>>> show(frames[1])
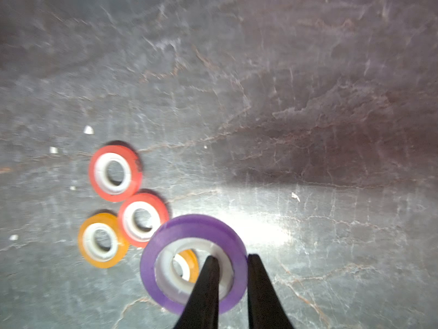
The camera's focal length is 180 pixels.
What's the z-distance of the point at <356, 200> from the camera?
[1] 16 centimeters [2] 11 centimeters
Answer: [1]
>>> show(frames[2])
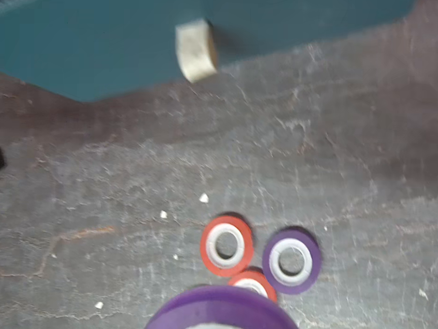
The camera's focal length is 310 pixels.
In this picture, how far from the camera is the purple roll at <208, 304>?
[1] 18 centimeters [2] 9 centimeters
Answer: [2]
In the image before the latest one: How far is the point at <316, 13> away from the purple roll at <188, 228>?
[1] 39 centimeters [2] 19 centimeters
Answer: [2]
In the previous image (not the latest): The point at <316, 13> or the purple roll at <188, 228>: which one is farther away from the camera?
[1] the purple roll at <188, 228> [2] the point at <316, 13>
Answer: [2]
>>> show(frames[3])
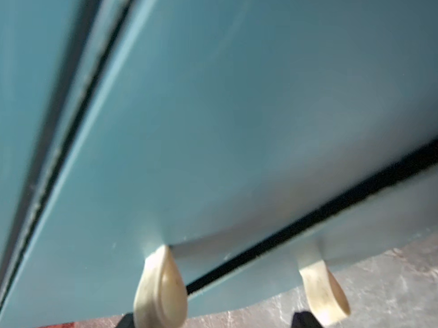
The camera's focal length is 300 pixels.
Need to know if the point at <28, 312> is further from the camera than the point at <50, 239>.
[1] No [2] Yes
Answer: [2]
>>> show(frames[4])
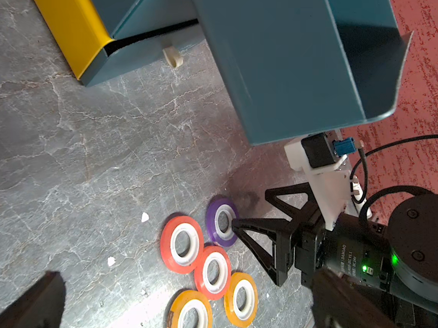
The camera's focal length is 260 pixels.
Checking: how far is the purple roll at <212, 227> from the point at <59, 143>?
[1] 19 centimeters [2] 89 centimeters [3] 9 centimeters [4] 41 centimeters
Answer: [1]
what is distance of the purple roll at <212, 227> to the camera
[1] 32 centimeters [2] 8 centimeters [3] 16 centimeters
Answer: [1]
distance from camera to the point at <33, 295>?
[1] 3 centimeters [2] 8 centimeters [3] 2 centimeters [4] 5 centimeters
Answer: [2]
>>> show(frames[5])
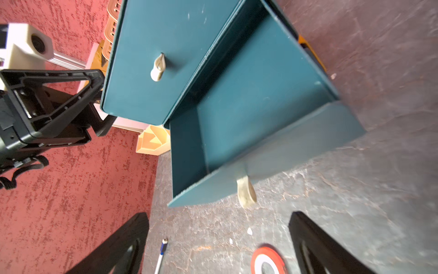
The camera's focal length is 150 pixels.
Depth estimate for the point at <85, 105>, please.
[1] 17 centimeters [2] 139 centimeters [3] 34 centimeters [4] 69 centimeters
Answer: [1]
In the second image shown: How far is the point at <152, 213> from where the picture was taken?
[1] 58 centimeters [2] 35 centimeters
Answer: [2]
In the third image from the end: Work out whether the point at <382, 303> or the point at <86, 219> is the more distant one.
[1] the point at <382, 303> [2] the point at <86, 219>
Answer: [1]
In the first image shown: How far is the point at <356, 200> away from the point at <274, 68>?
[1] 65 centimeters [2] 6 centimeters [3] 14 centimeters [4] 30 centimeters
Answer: [3]
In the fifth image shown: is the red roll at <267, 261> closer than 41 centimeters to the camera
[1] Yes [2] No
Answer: [1]
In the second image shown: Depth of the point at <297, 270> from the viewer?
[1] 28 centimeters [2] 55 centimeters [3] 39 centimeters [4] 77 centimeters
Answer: [1]
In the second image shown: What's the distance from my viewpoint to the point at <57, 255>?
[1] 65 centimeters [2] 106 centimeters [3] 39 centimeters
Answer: [3]
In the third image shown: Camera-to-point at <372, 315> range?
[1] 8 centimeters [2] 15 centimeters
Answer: [2]
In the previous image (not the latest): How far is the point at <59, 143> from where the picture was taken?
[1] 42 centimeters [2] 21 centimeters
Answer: [2]
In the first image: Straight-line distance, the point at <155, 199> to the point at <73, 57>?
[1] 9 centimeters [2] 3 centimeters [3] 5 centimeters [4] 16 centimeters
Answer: [4]
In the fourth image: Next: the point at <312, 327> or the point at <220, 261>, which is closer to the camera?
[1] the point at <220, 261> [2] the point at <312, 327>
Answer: [1]
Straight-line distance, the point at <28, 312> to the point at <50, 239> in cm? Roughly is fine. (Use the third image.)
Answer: 6 centimeters
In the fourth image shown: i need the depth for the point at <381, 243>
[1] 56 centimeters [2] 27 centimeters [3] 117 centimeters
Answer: [2]
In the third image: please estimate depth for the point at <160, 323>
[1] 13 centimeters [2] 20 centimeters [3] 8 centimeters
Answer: [3]
